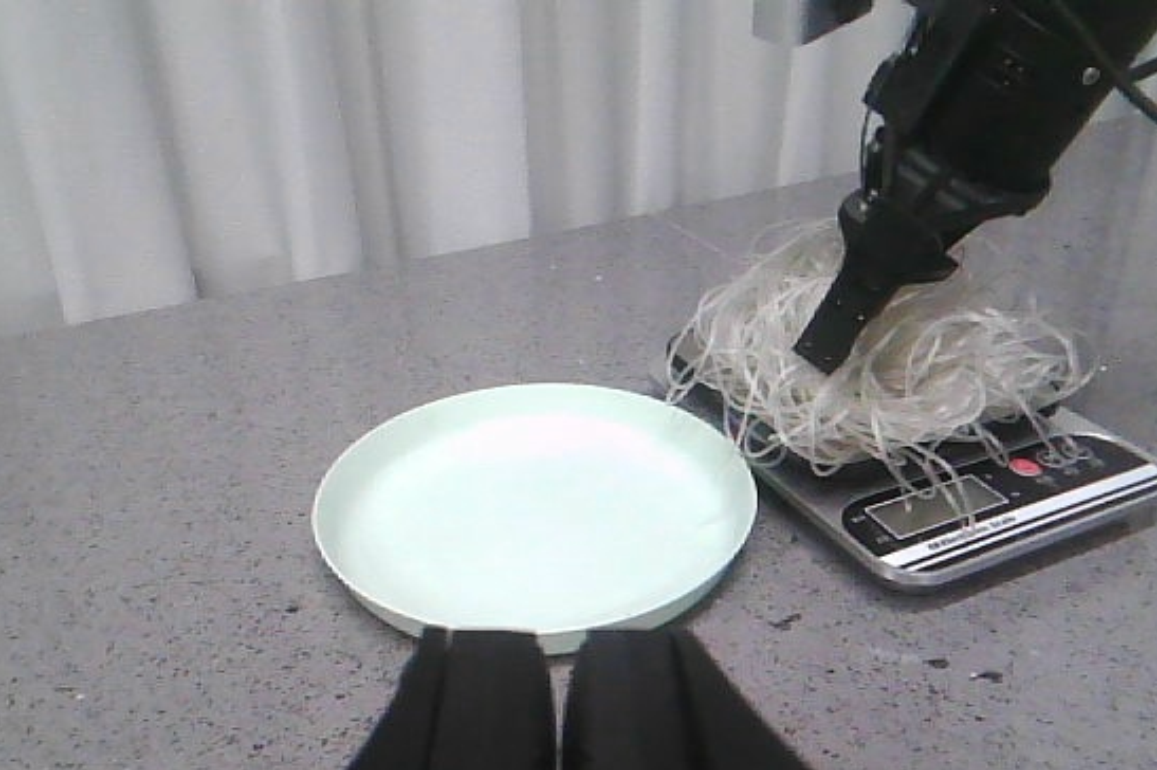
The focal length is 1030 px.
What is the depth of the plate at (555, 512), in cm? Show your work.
Actual span ≈ 18.4 cm
Opposite edges: (321, 484), (744, 543)
Apparent span = √((744 − 321)² + (543 − 484)²) = 427 px
Depth = focal length × actual span / apparent span = 1030 × 18.4 / 427 = 44.4 cm
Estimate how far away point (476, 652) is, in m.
0.107
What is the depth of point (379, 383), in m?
0.576
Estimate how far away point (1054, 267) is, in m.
0.655
